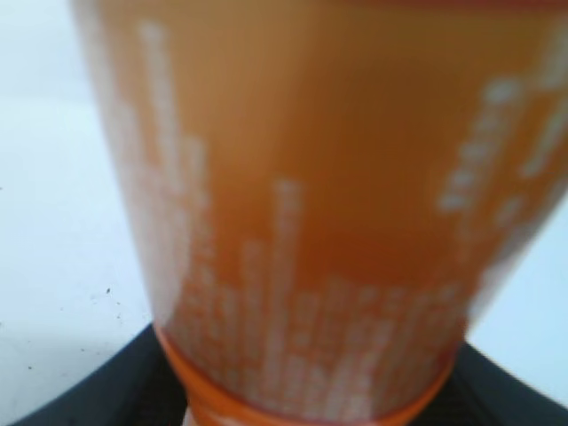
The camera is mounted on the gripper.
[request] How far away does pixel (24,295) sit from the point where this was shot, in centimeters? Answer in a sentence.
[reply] The z-distance from the camera to pixel (24,295) is 17.8cm.
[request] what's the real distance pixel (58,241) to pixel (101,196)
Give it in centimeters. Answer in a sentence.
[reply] The segment joining pixel (58,241) and pixel (101,196) has a length of 3.0cm.
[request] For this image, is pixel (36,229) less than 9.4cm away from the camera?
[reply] no
